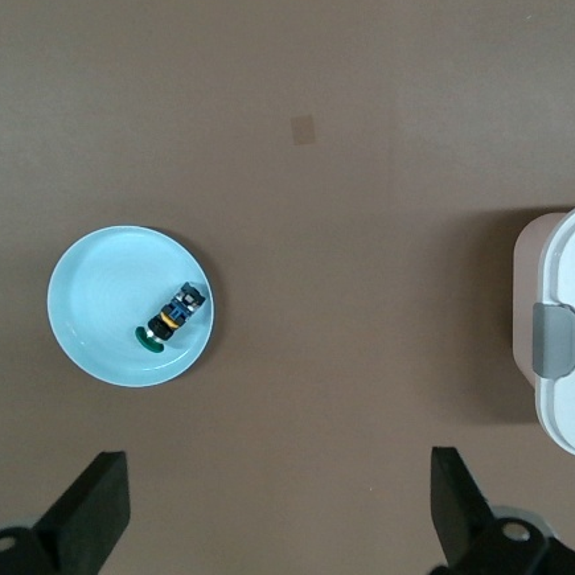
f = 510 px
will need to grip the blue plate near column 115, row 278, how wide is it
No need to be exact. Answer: It measures about 19 centimeters.
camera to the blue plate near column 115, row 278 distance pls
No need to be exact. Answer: 58 centimeters, roughly.
